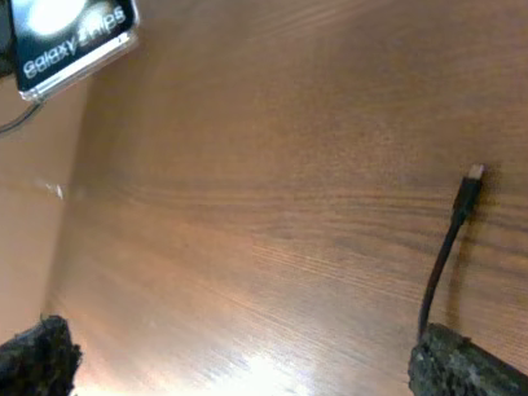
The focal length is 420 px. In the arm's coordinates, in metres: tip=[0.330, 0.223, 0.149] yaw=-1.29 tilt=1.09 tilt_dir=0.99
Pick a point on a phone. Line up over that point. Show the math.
Phone: at (75, 16)
Going straight down, the gripper lands at: (523, 334)
Gap right in the picture ≈ -0.105 m
Gap up in the picture ≈ 0.146 m
Picture right, in the arm's axes = (cos(yaw), sin(yaw)) = (cos(-1.29), sin(-1.29)) = (0.277, -0.961)
Picture up, in the arm's axes = (-sin(yaw), cos(yaw)) = (0.961, 0.277)
Move = gap right × picture right + gap up × picture up = -0.105 × (0.277, -0.961) + 0.146 × (0.961, 0.277) = (0.111, 0.141) m
Goal = tip + move = (0.330, 0.223) + (0.111, 0.141) = (0.441, 0.364) m
Length of the move = √(0.111² + 0.141²) = 0.179 m
Lined up before moving (within 0.02 m)? 0.179 ≥ 0.02, so no
